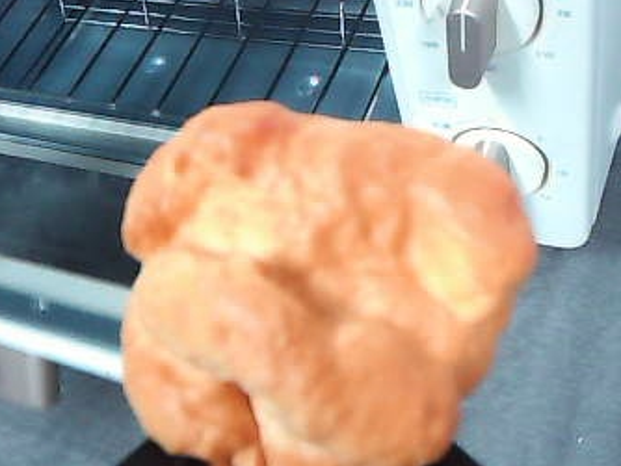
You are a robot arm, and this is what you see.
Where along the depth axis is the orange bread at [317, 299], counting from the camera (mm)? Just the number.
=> 98
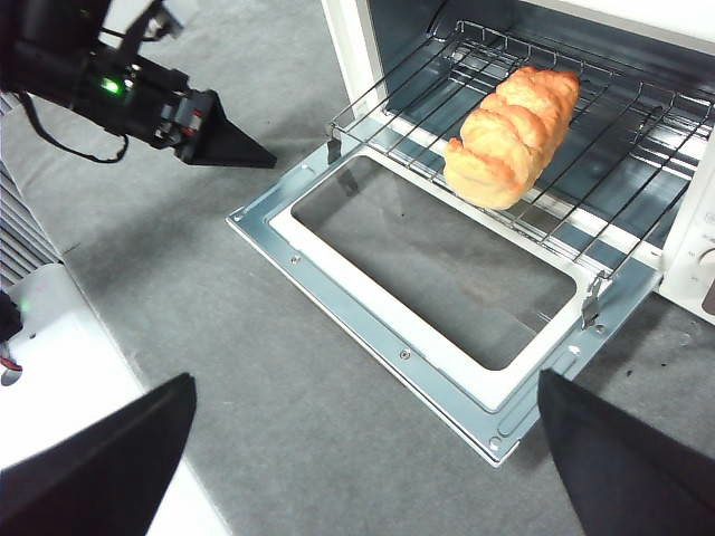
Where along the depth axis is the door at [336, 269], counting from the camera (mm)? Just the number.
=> 398
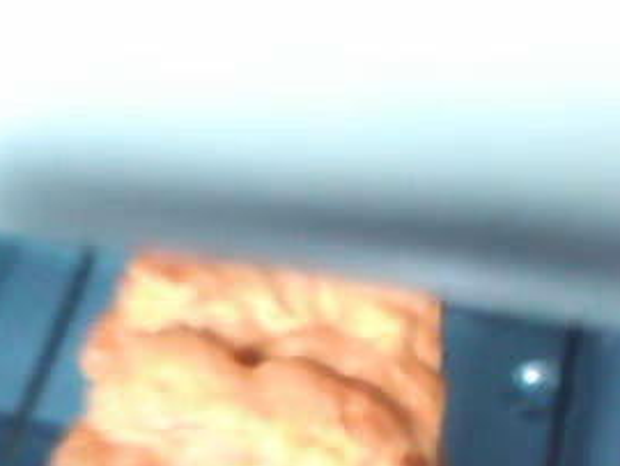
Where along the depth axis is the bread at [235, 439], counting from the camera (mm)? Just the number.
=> 121
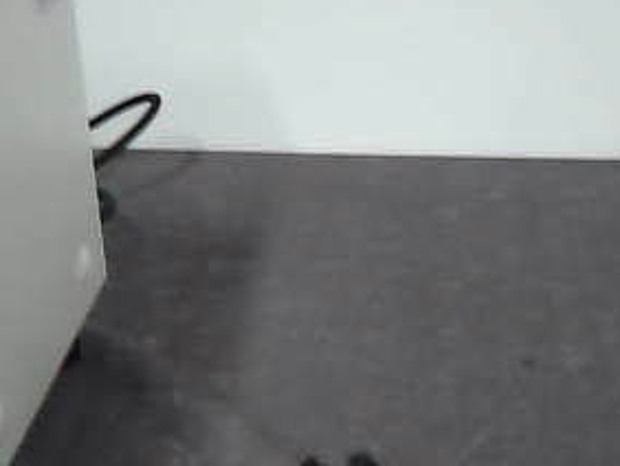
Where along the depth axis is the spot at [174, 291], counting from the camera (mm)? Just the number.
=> 556
